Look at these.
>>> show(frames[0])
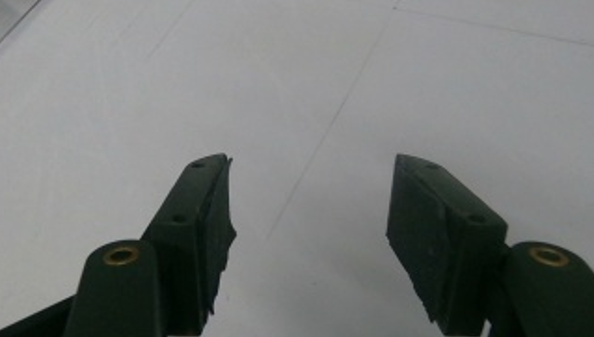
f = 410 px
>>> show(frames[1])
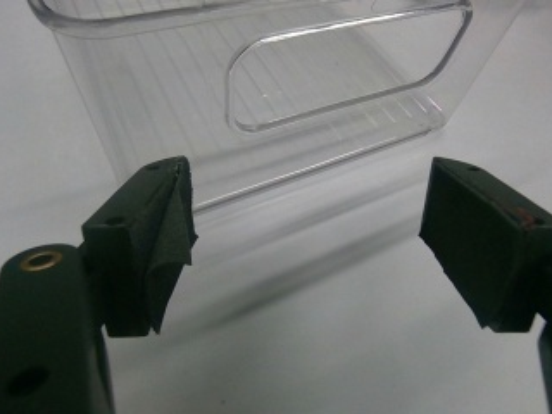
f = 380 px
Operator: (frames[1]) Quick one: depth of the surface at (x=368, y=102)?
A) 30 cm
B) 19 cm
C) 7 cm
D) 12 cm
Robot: B
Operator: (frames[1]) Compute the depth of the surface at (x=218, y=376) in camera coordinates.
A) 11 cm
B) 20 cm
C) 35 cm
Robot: A
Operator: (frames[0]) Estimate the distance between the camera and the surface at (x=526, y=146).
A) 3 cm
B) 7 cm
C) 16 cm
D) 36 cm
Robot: C
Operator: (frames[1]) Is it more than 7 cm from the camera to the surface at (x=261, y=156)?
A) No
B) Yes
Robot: B
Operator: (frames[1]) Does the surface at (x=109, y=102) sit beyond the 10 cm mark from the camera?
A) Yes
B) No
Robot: A
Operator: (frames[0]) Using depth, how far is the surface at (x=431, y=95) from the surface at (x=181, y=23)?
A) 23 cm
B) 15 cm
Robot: B
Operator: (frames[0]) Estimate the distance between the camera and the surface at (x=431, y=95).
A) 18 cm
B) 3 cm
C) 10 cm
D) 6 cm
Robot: A
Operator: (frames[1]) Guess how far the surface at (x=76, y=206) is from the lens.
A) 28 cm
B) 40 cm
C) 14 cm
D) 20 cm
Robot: C
